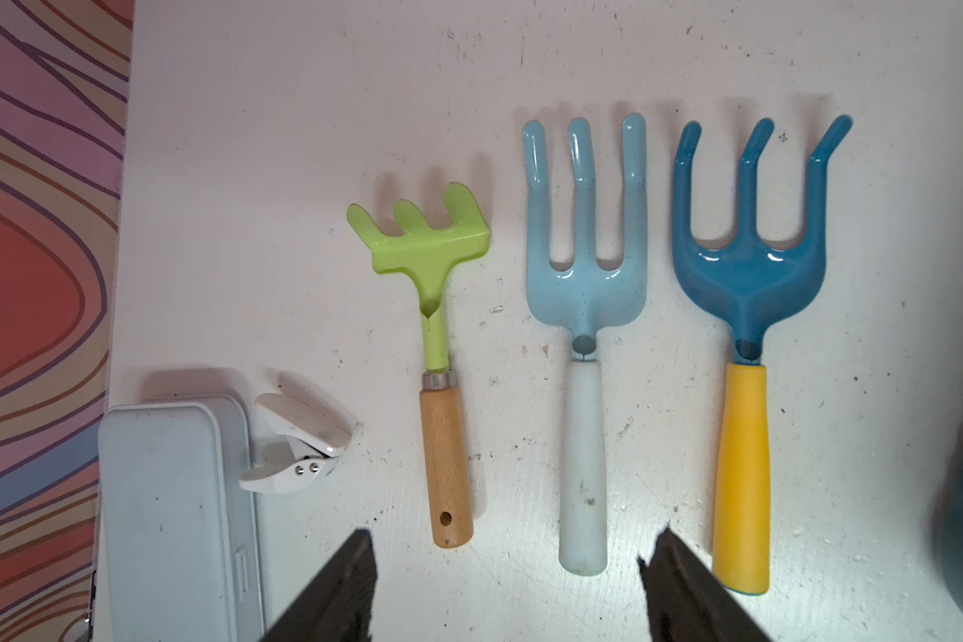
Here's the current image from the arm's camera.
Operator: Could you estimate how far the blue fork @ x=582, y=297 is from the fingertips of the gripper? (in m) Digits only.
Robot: 0.15
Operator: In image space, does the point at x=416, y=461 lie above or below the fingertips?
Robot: above
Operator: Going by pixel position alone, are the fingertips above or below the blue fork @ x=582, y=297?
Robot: below
